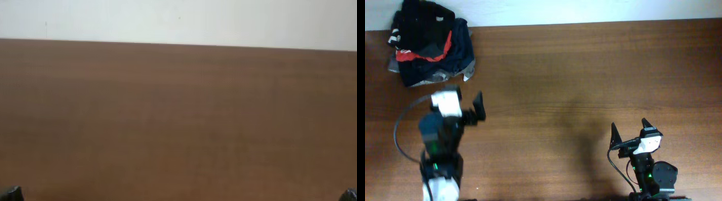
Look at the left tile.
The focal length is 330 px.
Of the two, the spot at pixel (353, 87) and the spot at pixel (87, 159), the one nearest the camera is the spot at pixel (87, 159).
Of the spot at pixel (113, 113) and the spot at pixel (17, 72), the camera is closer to the spot at pixel (113, 113).
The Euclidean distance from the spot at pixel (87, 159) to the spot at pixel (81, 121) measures 7 cm.
